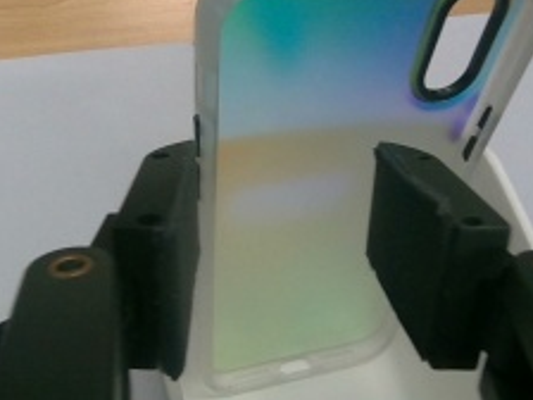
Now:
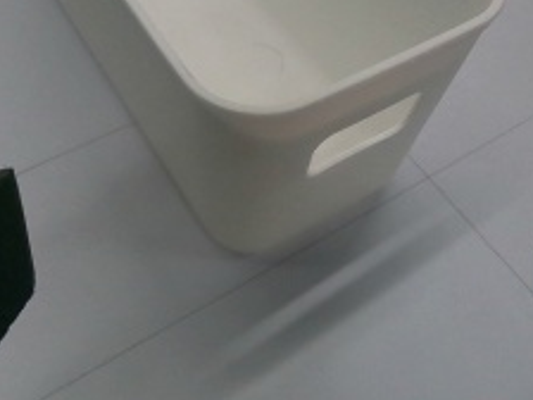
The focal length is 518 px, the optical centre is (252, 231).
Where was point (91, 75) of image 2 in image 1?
out of view
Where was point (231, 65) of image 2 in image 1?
out of view
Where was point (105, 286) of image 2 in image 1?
out of view
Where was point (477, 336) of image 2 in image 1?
out of view
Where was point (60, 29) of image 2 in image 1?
out of view
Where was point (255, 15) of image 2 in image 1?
out of view
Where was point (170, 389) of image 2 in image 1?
out of view
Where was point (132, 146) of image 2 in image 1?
out of view
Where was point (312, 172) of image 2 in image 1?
out of view
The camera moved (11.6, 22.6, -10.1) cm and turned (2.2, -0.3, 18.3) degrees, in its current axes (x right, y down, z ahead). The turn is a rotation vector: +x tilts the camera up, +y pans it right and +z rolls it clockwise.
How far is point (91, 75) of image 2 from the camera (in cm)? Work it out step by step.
Match in image 1: out of view, so can't triangulate
Depth ≈ 24.7 cm
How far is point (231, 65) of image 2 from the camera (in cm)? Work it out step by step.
Match in image 1: out of view, so can't triangulate
Depth ≈ 25.0 cm
